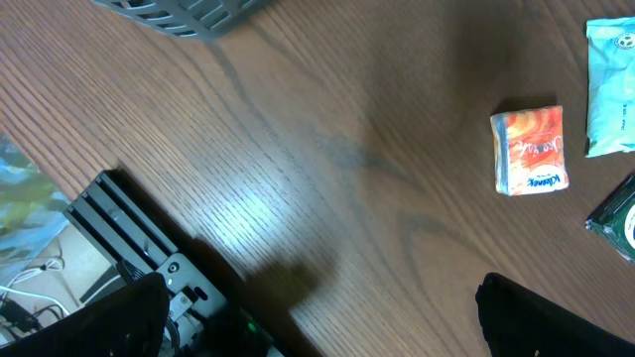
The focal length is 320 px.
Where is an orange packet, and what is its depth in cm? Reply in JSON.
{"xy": [528, 129], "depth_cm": 26.9}
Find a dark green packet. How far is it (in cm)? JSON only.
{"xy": [611, 218], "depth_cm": 28.7}
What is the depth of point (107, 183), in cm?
30.9
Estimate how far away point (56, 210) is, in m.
0.330
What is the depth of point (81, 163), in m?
0.325
